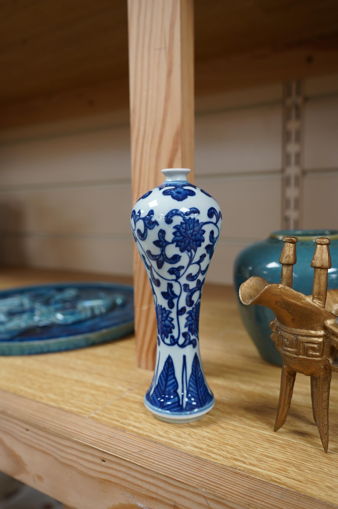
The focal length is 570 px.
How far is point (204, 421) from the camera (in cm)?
49.0
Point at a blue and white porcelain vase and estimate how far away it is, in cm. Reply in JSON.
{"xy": [177, 290], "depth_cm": 47.5}
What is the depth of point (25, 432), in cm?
50.4
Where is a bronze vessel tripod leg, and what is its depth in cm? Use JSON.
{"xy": [321, 403], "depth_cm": 43.1}
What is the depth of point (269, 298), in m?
0.408
